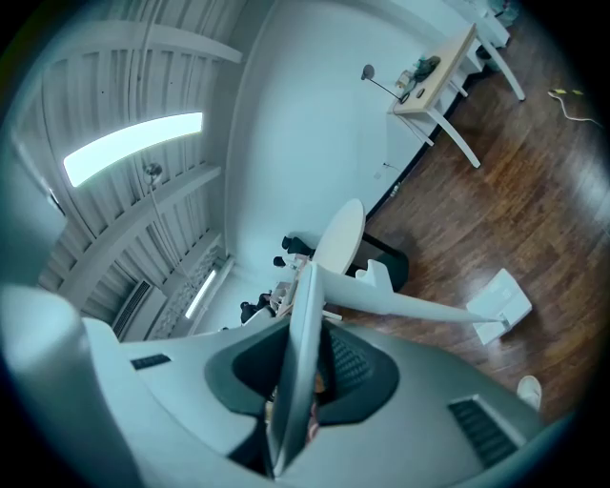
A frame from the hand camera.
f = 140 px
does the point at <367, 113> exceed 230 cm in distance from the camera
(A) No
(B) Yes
(A)
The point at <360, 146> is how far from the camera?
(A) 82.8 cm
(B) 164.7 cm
(B)
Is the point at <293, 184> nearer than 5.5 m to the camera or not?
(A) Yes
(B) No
(A)
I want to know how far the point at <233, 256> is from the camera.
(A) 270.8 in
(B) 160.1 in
(B)
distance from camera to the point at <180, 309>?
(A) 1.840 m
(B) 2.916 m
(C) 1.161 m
(B)
